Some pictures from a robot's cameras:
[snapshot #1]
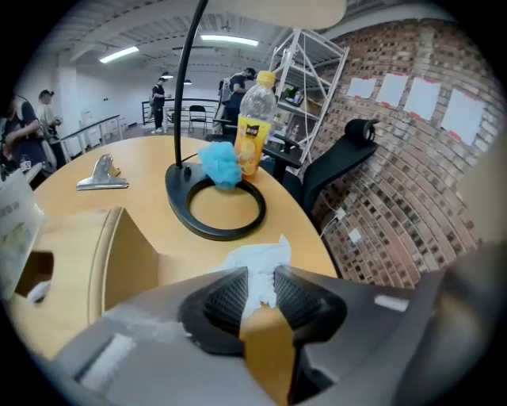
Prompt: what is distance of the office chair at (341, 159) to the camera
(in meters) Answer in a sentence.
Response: The office chair at (341, 159) is at a depth of 0.613 metres.

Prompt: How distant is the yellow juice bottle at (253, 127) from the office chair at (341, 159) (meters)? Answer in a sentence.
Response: The distance of the office chair at (341, 159) from the yellow juice bottle at (253, 127) is about 0.677 metres.

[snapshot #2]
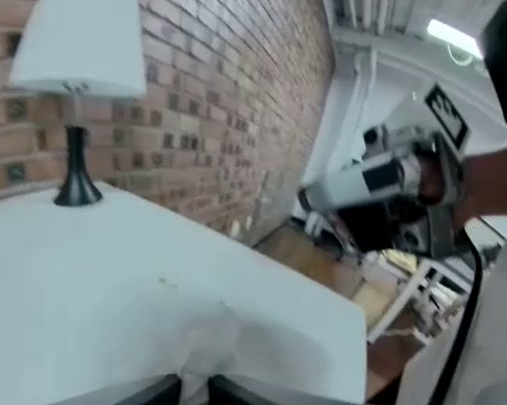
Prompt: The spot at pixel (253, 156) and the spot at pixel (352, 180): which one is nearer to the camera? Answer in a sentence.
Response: Comparing how far the spot at pixel (253, 156) and the spot at pixel (352, 180) are from the camera, the nearer is the spot at pixel (352, 180).

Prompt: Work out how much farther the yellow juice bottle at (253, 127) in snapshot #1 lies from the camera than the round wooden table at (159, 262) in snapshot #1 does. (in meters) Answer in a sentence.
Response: The offset in depth of the yellow juice bottle at (253, 127) in snapshot #1 relative to the round wooden table at (159, 262) in snapshot #1 is 0.084 metres.

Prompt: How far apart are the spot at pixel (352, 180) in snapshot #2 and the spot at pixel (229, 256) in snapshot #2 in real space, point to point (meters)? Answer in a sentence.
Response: The vector from the spot at pixel (352, 180) in snapshot #2 to the spot at pixel (229, 256) in snapshot #2 has a length of 0.185 metres.

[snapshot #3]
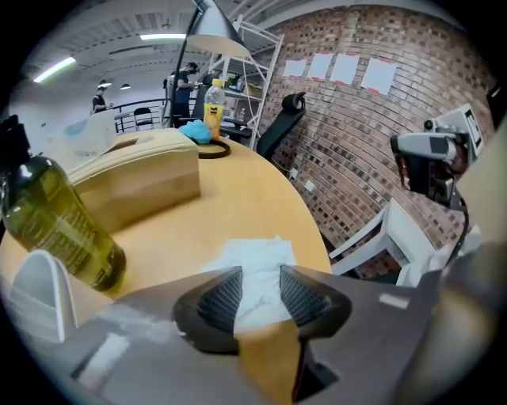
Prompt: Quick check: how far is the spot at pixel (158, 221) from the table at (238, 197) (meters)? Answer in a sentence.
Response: The estimated distance from the table at (238, 197) to the spot at pixel (158, 221) is 0.126 metres.

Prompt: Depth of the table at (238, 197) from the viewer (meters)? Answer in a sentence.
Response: The picture puts the table at (238, 197) at a depth of 0.204 metres.

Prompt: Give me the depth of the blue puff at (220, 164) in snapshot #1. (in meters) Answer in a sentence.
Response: The range from the camera to the blue puff at (220, 164) in snapshot #1 is 0.203 metres.

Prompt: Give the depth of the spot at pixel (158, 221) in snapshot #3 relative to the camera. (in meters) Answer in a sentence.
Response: The distance between the lens and the spot at pixel (158, 221) in snapshot #3 is 0.133 metres.

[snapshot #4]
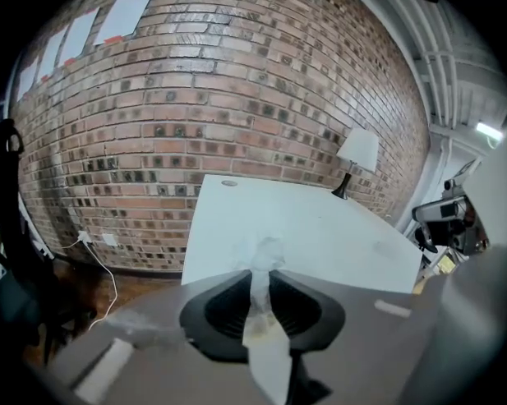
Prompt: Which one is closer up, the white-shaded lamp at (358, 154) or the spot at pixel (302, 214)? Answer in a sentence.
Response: Depth-wise, of the white-shaded lamp at (358, 154) and the spot at pixel (302, 214), the nearer is the spot at pixel (302, 214).

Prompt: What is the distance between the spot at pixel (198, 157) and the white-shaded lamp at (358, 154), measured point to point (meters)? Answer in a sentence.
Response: The distance of the spot at pixel (198, 157) from the white-shaded lamp at (358, 154) is about 0.690 metres.

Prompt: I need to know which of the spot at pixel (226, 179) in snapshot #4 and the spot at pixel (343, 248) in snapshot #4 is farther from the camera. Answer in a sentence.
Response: Out of the spot at pixel (226, 179) in snapshot #4 and the spot at pixel (343, 248) in snapshot #4, the one further from the camera is the spot at pixel (226, 179) in snapshot #4.

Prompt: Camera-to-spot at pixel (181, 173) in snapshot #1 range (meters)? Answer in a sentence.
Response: The camera's distance to the spot at pixel (181, 173) in snapshot #1 comes out to 0.202 metres.

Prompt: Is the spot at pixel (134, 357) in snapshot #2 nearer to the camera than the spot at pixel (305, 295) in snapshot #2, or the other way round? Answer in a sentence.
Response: Looking at the spot at pixel (305, 295) in snapshot #2 and the spot at pixel (134, 357) in snapshot #2, the camera sits closer to the spot at pixel (134, 357) in snapshot #2.

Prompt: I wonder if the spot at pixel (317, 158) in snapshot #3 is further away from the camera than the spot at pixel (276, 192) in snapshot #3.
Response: yes

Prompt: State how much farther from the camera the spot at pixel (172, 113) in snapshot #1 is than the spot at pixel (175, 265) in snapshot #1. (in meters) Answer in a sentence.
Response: The camera's distance to the spot at pixel (172, 113) in snapshot #1 is greater than its distance to the spot at pixel (175, 265) in snapshot #1 by 2.441 metres.

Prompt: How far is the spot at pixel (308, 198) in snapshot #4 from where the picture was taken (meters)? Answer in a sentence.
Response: From the look of it, the spot at pixel (308, 198) in snapshot #4 is 0.462 metres from the camera.

